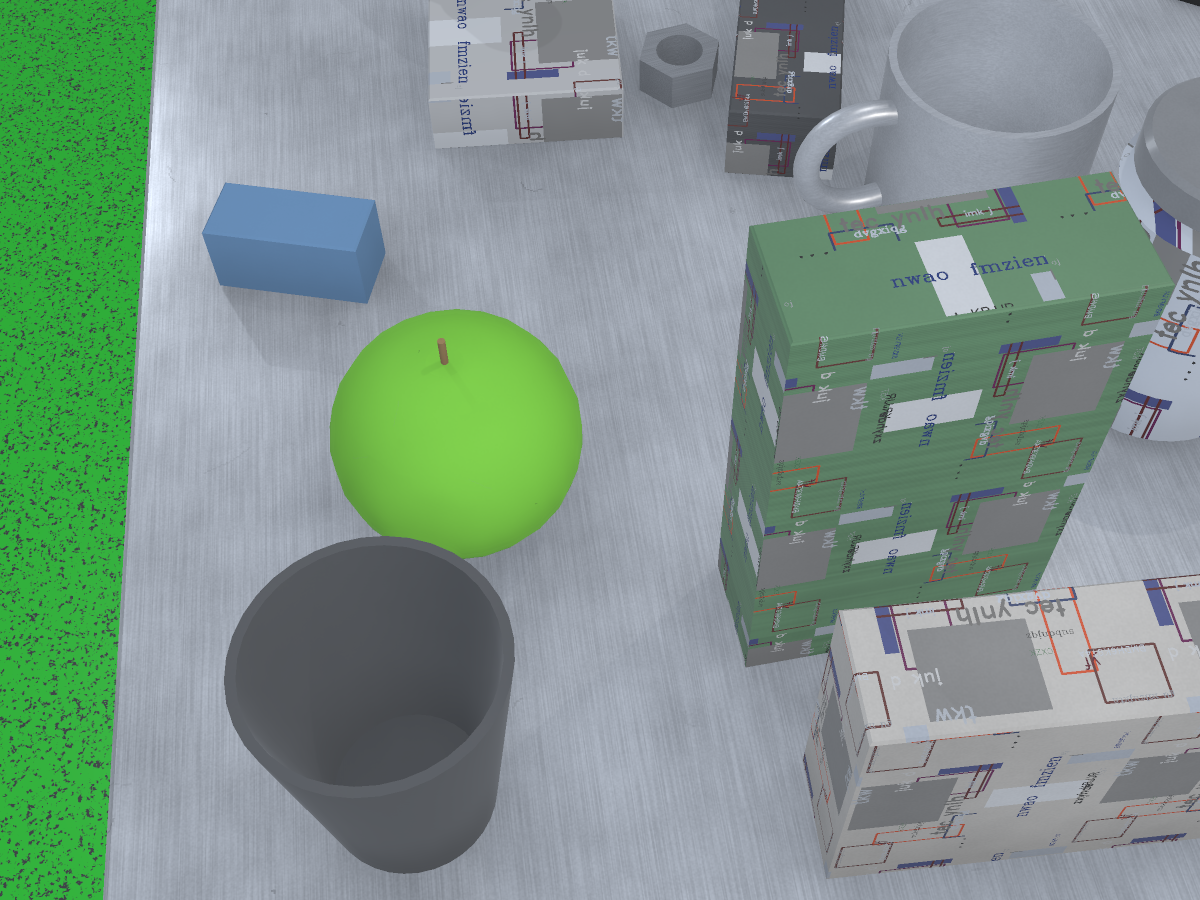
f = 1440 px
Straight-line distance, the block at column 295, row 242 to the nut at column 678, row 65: 204mm.
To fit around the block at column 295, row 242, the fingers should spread 40mm.
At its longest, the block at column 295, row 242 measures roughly 69mm.
